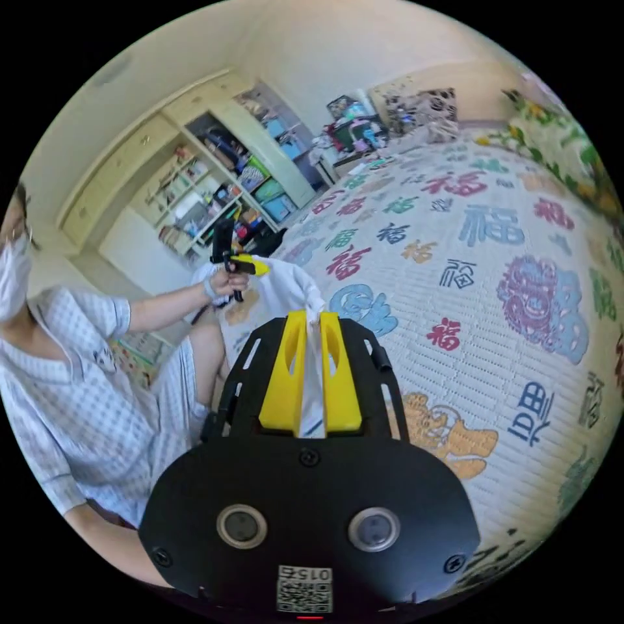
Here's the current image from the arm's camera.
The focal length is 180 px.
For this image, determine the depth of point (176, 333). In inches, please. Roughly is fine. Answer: 79 inches, roughly.
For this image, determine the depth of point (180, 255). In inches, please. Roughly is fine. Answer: 81 inches, roughly.
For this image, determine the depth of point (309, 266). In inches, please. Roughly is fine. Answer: 20 inches, roughly.
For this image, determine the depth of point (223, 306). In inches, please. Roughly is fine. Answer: 30 inches, roughly.
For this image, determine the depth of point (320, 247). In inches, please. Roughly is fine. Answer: 21 inches, roughly.
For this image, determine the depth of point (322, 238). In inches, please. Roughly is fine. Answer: 22 inches, roughly.
